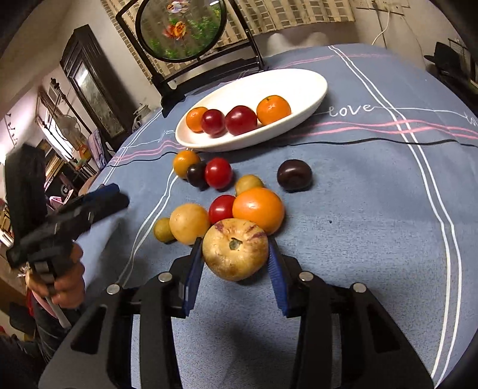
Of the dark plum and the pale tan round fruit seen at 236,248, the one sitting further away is the dark plum.
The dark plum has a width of 31 mm.
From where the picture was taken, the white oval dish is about 254 mm away.
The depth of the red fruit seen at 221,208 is 152 mm.
